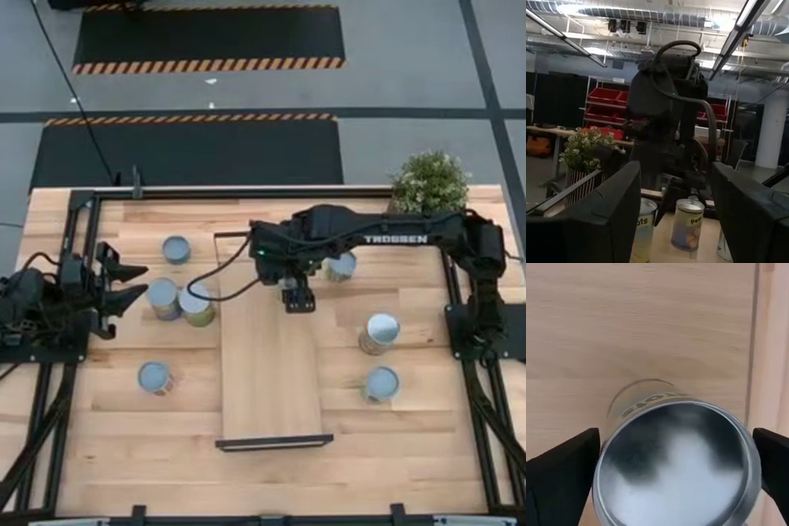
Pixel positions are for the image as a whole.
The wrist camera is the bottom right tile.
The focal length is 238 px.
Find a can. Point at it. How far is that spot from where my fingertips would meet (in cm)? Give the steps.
Where the fingertips would meet: pixel (680, 436), depth ~ 10.9 cm
Can: pixel (677, 464), depth ~ 9.7 cm
Ahead = object depth - fingertip depth = 9.7 - 10.9 = -1.2 cm
Right of the fingertips ~ -0.2 cm
Down from the fingertips ~ 1.0 cm
Total distance = sqrt(ahead**2 + right**2 + down**2) = sqrt((-1.2)**2 + (-0.2)**2 + 1.0**2) = 1.6 cm
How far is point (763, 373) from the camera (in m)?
0.24
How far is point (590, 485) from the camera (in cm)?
9.4
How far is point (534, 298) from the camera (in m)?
0.17
